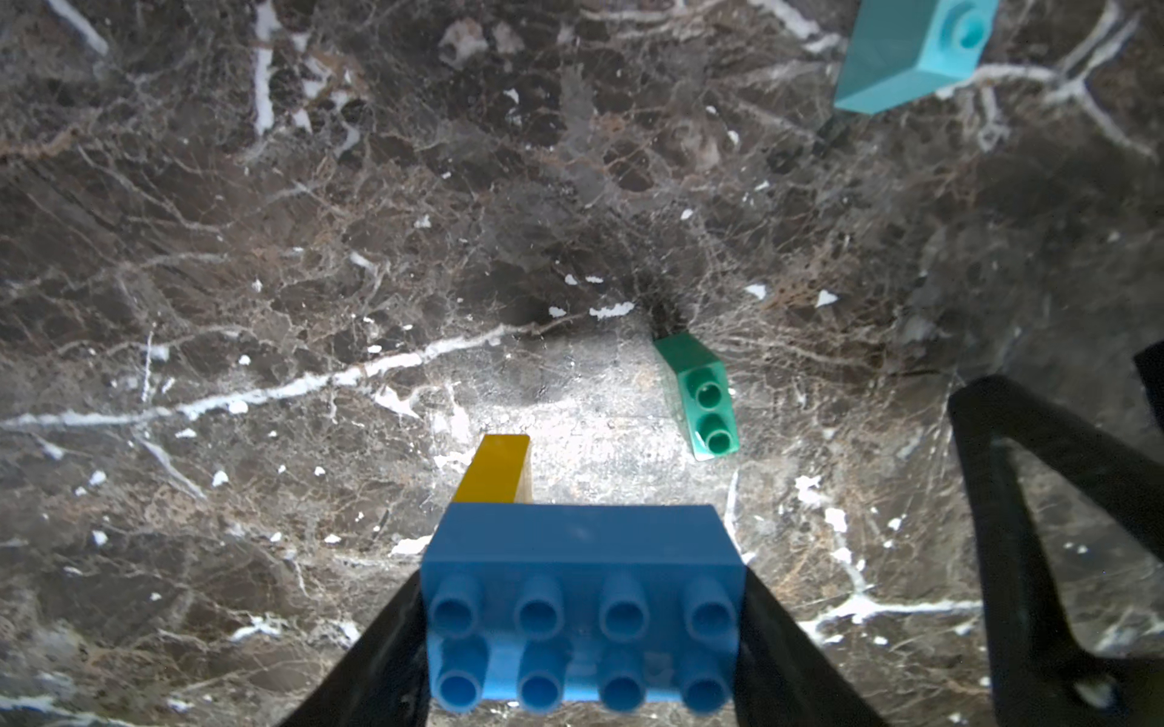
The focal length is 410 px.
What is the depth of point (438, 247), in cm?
15.9
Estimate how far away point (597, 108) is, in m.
0.147
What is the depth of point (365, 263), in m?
0.160
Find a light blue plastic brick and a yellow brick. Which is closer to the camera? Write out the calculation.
Light blue plastic brick: at (584, 601), depth ≈ 7.9 cm
Yellow brick: at (495, 480), depth ≈ 11.2 cm
Comparison: 7.9 < 11.2
Answer: light blue plastic brick
